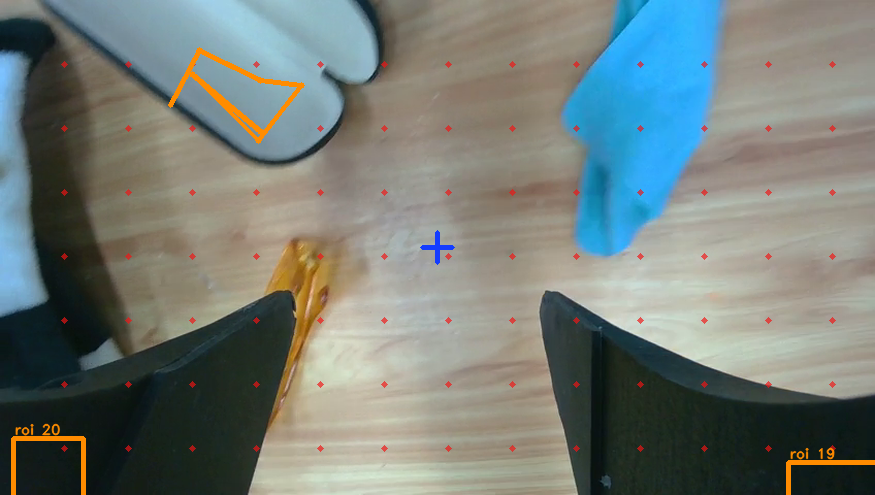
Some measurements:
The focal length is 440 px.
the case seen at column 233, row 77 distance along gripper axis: 11 cm
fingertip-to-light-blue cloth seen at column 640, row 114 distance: 12 cm
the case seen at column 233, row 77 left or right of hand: Left
